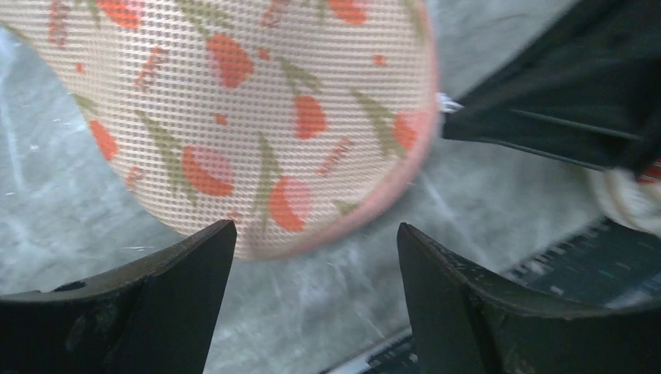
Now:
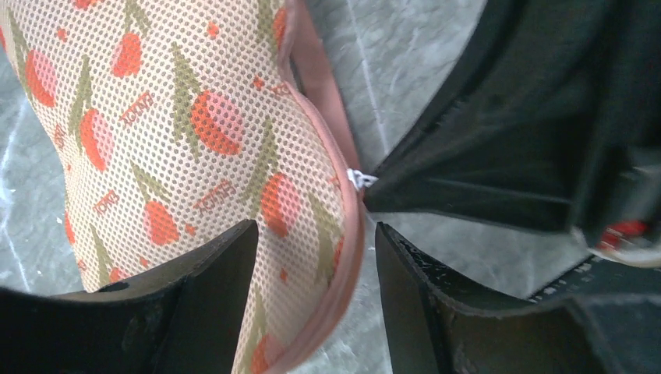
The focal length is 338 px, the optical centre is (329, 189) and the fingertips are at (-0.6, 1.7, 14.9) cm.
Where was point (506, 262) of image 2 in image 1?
[525, 216]
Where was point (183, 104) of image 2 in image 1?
out of view
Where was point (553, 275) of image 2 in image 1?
[560, 235]
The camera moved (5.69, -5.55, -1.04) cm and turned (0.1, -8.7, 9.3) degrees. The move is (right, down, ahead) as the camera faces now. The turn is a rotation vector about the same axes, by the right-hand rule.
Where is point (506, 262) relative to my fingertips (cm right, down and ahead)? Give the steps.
In image 1: (525, 216)
Lens distortion: small
With the camera's turn undone = (525, 216) rotated by (-0.1, 8.7, -9.3) degrees = (603, 180)
Parallax in x = 603 - 506 = 97 px
Pixels from centre = 603 - 329 = 274 px
Depth = (focal length * move right - pixels from centre * move ahead) / parallax = (338 * 5.69 - 274 * (-1.04)) / 97 = (1923.22 - (-284.96)) / 97 = 2208.18 / 97 = 22.8 cm
Right of the camera = (x - centre x) * depth / focal length = (506 - 329) * 22.8 / 338 = 11.9 cm
Down from the camera = (y - centre y) * depth / focal length = (262 - 189) * 22.8 / 338 = 4.9 cm
From the fingertips = (right, down, depth) - fingertips = (11.9, 4.9, 22.8) - (-0.6, 1.7, 14.9) = (12.5, 3.2, 7.9) cm
Would closing now pinch that exact spot? no
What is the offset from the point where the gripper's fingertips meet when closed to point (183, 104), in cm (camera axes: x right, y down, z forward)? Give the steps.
In image 1: out of view, so can't triangulate
Estimated depth: about 15.2 cm
Right of the camera = (x - centre x) * depth / focal length = (183 - 329) * 15.2 / 338 = -6.6 cm
Down from the camera = (y - centre y) * depth / focal length = (104 - 189) * 15.2 / 338 = -3.8 cm
From the fingertips = (right, down, depth) - fingertips = (-6.6, -3.8, 15.2) - (-0.6, 1.7, 14.9) = (-6.0, -5.5, 0.3) cm
Would closing now pinch that exact spot? no
